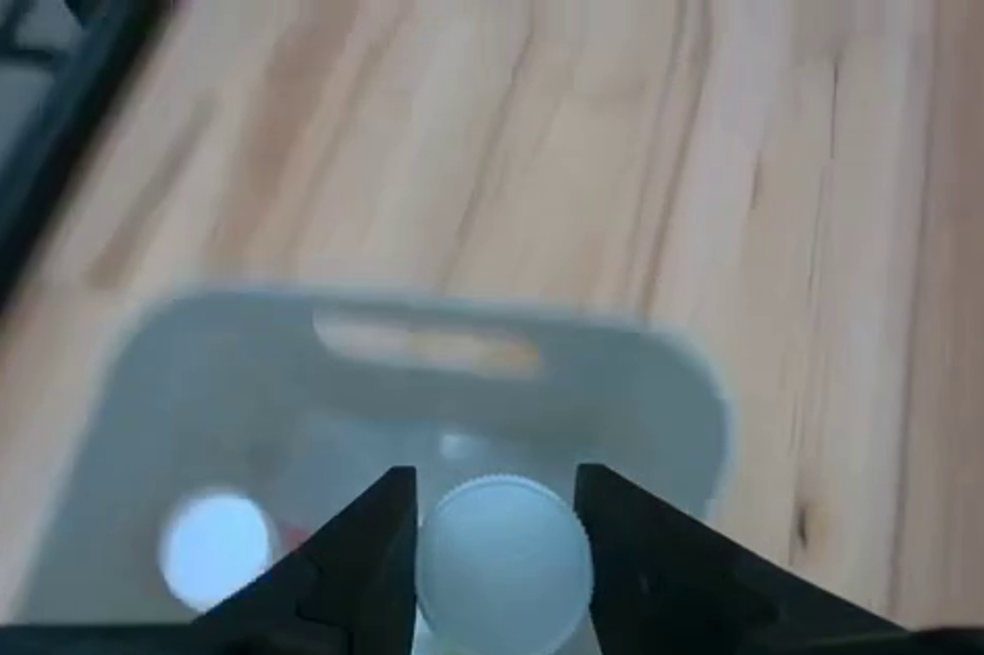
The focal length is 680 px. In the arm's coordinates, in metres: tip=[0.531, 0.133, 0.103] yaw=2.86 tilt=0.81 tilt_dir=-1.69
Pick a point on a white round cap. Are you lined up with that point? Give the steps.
White round cap: pixel (502, 572)
Going straight down, the gripper lands at: (506, 499)
Offset right in the image ≈ 0.000 m
Offset up in the image ≈ -0.014 m
Image right, in the arm's axes = (cos(yaw), sin(yaw)) = (cos(2.86), sin(2.86)) = (-0.961, 0.278)
Image up, in the arm's axes = (-sin(yaw), cos(yaw)) = (-0.278, -0.961)
Move = offset right × image right + offset up × image up = 0.000 × (-0.961, 0.278) + (-0.014) × (-0.278, -0.961) = (0.004, 0.013) m
New position = tip + move = (0.531, 0.133) + (0.004, 0.013) = (0.535, 0.146) m
Distance to move = √(0.004² + 0.013²) = 0.014 m
Lined up (within 0.02 m)? 0.014 < 0.02, so yes
